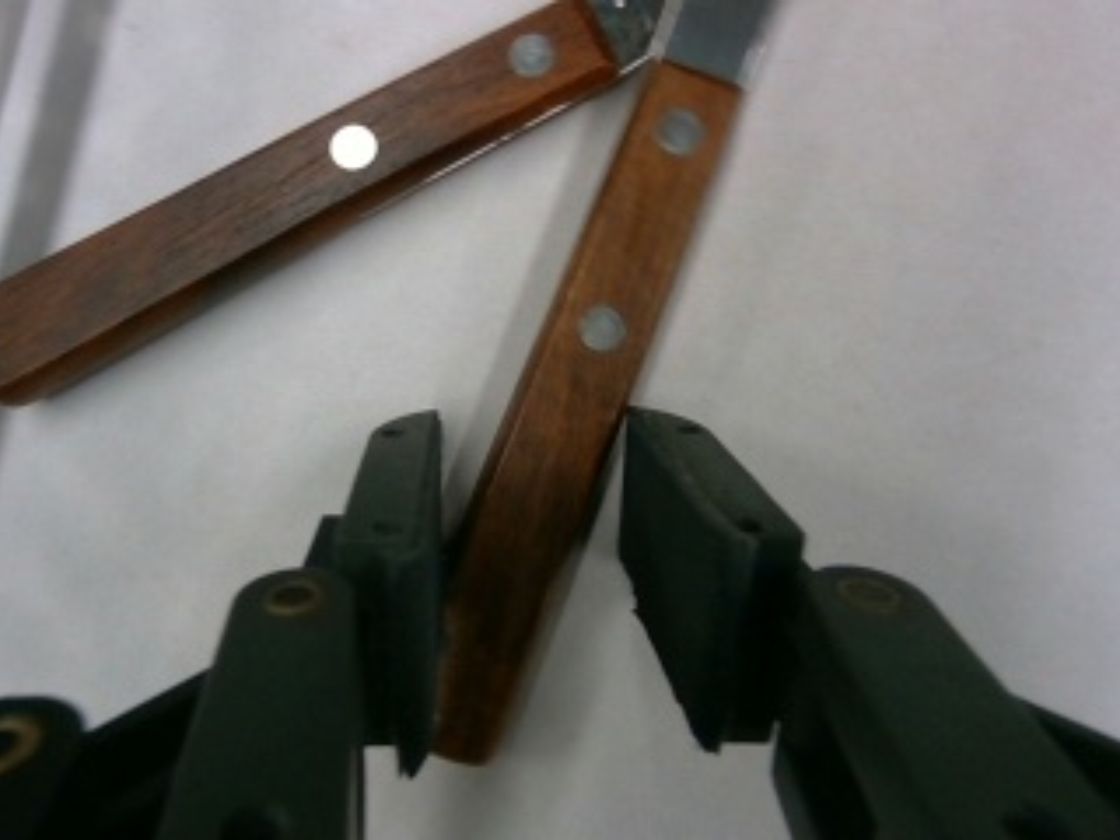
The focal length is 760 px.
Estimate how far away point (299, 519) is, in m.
0.113
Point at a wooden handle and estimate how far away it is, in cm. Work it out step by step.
Location: (530, 505)
Edge pixels: (440, 750), (693, 75)
Size in pixels = √((693 − 440)² + (750 − 75)²) = 721 px
Actual size ≈ 9.3 cm
Depth = focal length × actual size / size in pixels = 760 × 9.3 / 721 = 9.8 cm
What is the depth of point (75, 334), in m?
0.104
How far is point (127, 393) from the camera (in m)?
0.114
